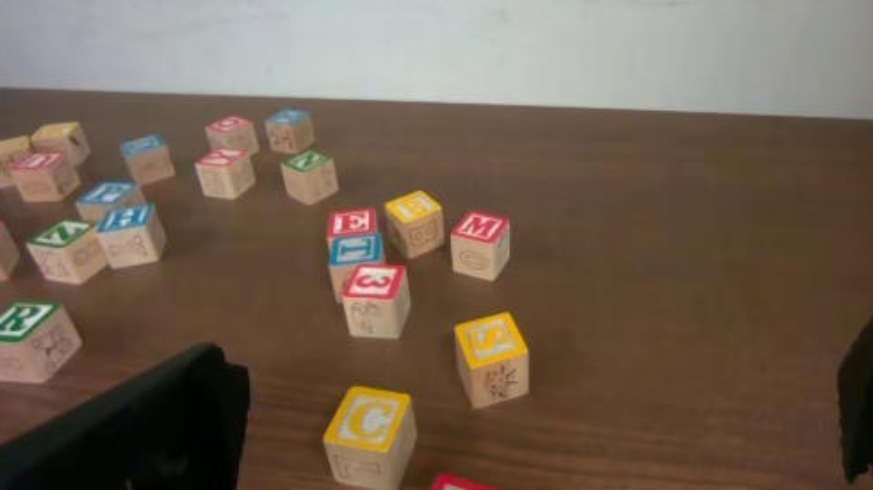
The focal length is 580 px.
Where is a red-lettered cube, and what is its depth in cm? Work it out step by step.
Position in the image: (45, 177)
Opposite edges: (34, 153), (57, 199)
Apparent size = √((57 - 34)² + (199 - 153)²) = 51 px
Real size ≈ 4.2 cm
Distance from the camera = focal length · real size / apparent size = 580 · 4.2 / 51 = 47.8 cm
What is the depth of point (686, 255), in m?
0.401
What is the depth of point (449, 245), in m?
0.413
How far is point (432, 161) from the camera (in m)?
0.525
